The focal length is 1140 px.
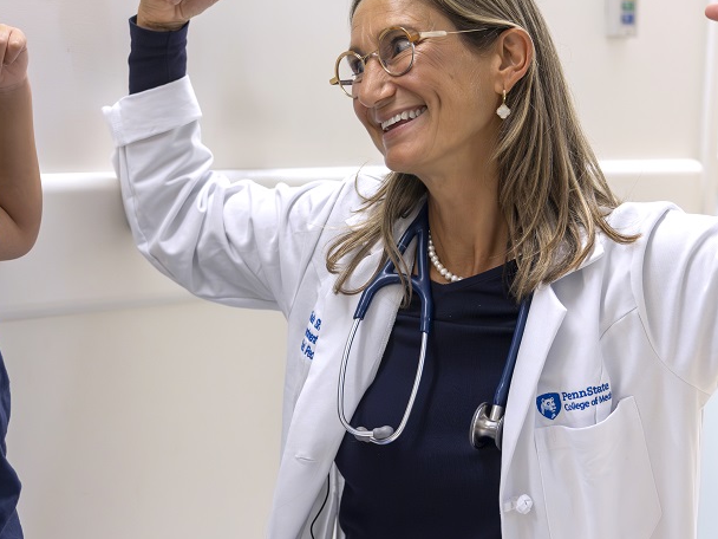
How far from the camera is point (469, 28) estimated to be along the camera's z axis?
4.93 feet

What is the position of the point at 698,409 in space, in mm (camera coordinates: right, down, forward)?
(454, 187, 1554)

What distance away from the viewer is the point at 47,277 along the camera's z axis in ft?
5.39

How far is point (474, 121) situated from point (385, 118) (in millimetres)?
117

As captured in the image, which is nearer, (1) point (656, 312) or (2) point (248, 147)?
(1) point (656, 312)

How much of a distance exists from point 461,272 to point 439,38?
32 centimetres

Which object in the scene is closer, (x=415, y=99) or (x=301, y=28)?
(x=415, y=99)

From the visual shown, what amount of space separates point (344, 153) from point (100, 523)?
2.53ft

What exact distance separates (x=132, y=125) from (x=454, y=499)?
70cm

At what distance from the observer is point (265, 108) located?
75.5 inches

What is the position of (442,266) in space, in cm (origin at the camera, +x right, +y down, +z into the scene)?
(11, 0, 159)

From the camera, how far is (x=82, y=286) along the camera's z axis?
1687 millimetres

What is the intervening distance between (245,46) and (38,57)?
0.38 m

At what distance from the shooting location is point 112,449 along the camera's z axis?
1776 mm

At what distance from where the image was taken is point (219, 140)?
6.09 feet

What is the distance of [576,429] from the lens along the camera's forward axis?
1.43 meters

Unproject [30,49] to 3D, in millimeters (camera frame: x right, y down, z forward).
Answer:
(-469, -314, 1610)

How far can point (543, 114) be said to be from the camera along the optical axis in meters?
1.56

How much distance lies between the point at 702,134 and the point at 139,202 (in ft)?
4.92

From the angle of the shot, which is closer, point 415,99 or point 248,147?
point 415,99

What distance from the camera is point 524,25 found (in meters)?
1.55
